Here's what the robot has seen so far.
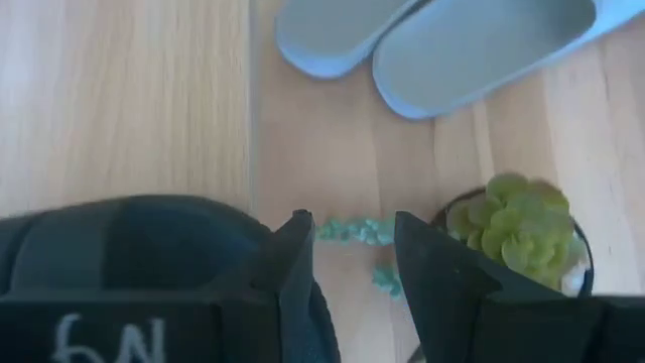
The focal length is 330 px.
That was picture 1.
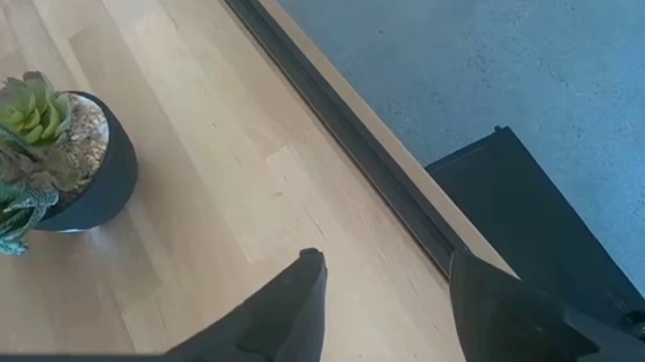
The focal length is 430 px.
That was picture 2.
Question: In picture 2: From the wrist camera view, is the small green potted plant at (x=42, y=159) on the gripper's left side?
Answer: Yep

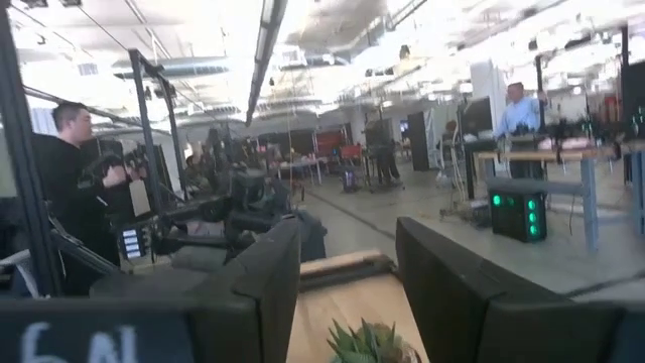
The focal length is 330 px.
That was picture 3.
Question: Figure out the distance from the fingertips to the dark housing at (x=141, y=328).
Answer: Approx. 7.9 centimeters

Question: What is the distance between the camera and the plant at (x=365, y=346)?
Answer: Approx. 37.0 centimeters

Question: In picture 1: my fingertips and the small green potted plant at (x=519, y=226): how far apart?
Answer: Approx. 12.7 centimeters

